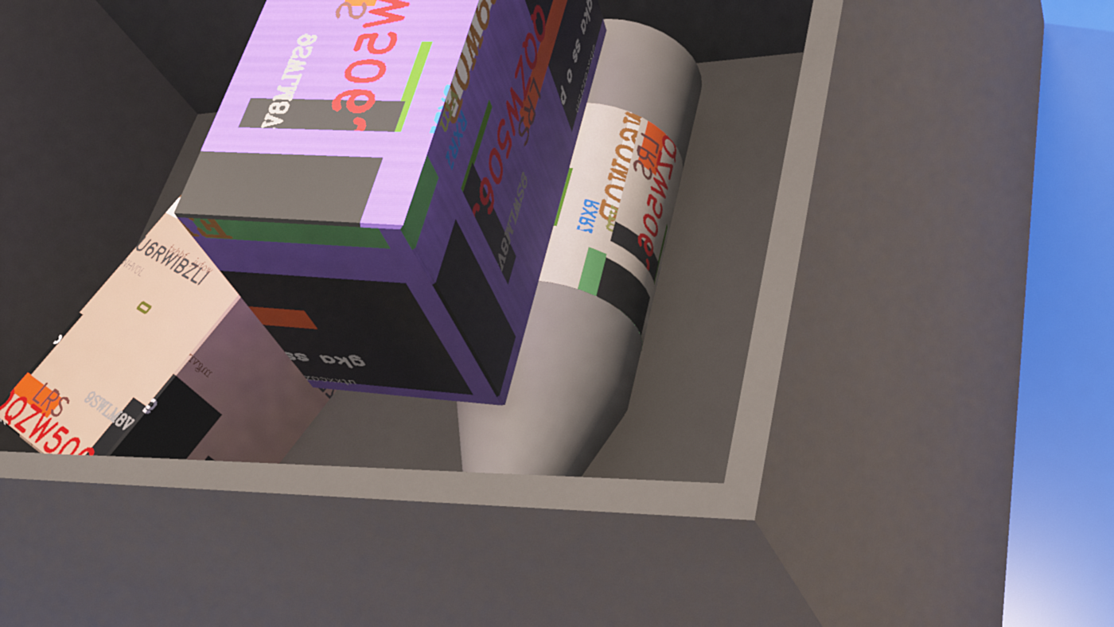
**What's the range from the camera to the box at [395, 183], in cm? Roughly is fine. Format: JSON**
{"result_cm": 34}

**How far does the camera sit from point [413, 357], in cm? Roughly is fine. Format: JSON**
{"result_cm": 40}

**Depth-wise, point [278, 341] or point [57, 134]: which comes first? Format: JSON**
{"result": "point [278, 341]"}

**does point [149, 402] sit closer to the lens than point [167, 190] does
Format: JSON**
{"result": true}

**What's the camera's distance to point [561, 5], in cm? Roughly is fine. Format: JSON**
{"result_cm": 44}

**What's the range from the camera to point [791, 95], in cm? Roughly is fine. Format: JSON**
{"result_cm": 52}

**Can you measure point [149, 402] to the box at [395, 183], in cm? Roughly is fine. Format: JSON**
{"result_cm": 17}

